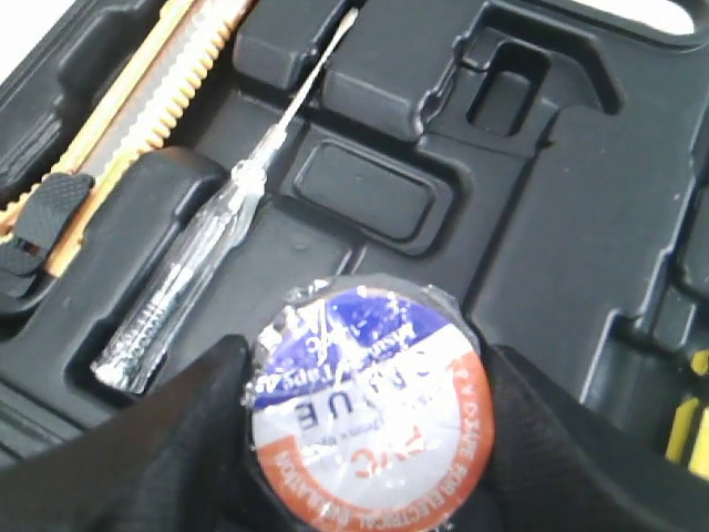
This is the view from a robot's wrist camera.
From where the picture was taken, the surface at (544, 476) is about 8.7 centimetres away.
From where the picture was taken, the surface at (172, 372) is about 14.0 centimetres away.
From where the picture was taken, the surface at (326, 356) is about 10.8 centimetres away.
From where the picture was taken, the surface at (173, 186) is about 15.6 centimetres away.
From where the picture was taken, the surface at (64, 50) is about 17.4 centimetres away.
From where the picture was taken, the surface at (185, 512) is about 8.4 centimetres away.
